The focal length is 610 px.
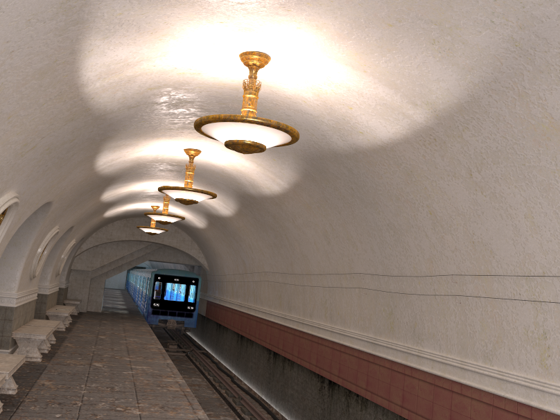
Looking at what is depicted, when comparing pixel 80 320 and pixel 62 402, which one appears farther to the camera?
pixel 80 320

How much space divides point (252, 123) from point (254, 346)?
1243 centimetres

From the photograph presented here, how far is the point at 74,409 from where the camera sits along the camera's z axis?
7.92m

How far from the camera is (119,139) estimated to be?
8.87 meters

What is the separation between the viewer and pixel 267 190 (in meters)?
11.6

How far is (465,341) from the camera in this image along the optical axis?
689cm

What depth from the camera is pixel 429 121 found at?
5.83 metres

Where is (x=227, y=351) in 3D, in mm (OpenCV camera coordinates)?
(-1754, 4728, 20531)

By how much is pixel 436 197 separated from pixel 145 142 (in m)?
4.91

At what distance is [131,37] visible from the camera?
503 cm

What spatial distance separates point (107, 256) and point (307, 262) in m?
14.7

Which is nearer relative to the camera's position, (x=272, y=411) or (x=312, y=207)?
(x=312, y=207)

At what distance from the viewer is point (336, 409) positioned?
10631mm

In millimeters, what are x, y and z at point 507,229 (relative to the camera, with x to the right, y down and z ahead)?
(2164, 188, 5844)

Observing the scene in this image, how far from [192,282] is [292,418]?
1428 centimetres

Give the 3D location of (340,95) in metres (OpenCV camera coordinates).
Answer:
(0.63, -1.19, 6.38)

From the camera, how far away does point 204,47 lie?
569cm

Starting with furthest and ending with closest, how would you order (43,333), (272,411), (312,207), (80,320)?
(80,320) → (272,411) → (43,333) → (312,207)

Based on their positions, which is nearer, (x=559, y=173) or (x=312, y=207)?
(x=559, y=173)

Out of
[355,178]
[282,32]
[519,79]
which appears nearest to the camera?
[519,79]

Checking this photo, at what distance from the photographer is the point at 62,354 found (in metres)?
12.6

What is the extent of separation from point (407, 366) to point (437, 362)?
32.1 inches

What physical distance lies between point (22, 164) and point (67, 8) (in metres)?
3.23
